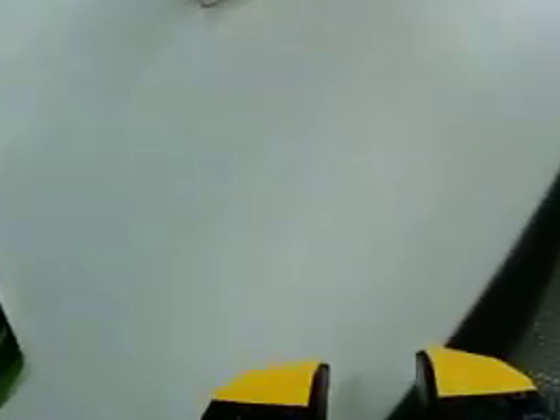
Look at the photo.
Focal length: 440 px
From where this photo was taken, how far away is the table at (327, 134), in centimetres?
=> 18.0 cm
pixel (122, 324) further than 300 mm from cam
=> Nope
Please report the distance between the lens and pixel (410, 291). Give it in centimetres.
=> 14.0 cm
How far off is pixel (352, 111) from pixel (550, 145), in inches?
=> 3.3 in
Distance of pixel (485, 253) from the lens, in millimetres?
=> 136 mm
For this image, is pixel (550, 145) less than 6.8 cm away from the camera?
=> Nope
